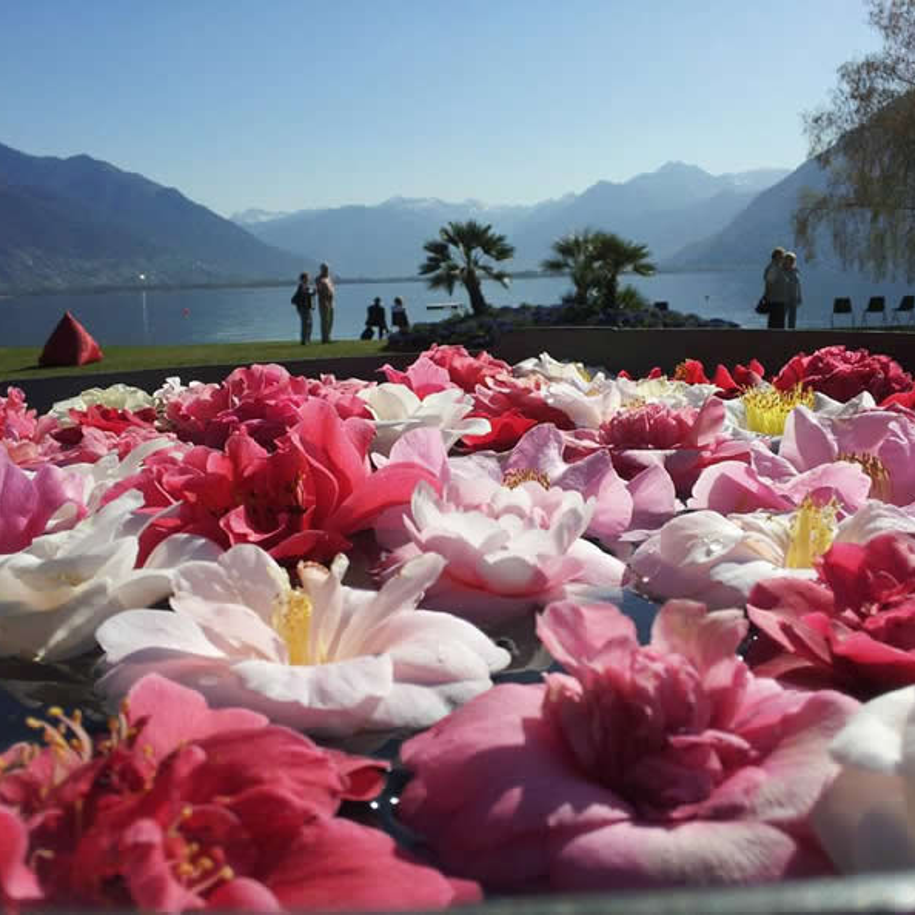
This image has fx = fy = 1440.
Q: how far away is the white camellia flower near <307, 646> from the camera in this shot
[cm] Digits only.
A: 33.9
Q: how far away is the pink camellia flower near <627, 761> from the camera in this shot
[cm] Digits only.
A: 33.0
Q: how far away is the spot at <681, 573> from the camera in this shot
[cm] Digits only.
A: 34.7
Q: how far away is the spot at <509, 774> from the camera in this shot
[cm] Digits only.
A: 33.1
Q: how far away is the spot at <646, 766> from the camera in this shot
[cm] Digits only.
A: 33.0
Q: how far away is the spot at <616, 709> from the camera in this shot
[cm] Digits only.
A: 33.1
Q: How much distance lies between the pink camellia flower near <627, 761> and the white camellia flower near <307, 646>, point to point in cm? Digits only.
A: 7.9
